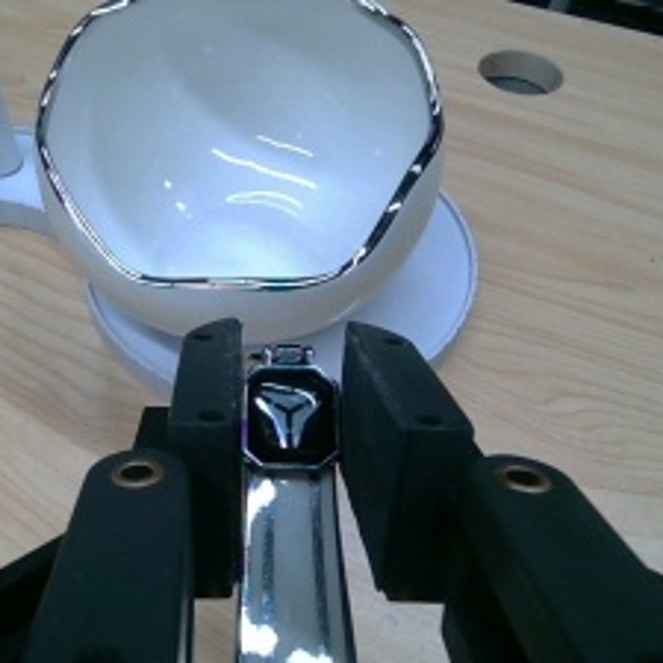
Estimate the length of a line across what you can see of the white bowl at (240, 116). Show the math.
True span ≈ 12.0 cm
Edge pixels: (39, 170), (437, 170)
Span in the image = 437 - 39 = 398 px
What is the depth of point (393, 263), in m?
0.203
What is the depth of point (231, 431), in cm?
7.7
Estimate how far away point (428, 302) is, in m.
0.259
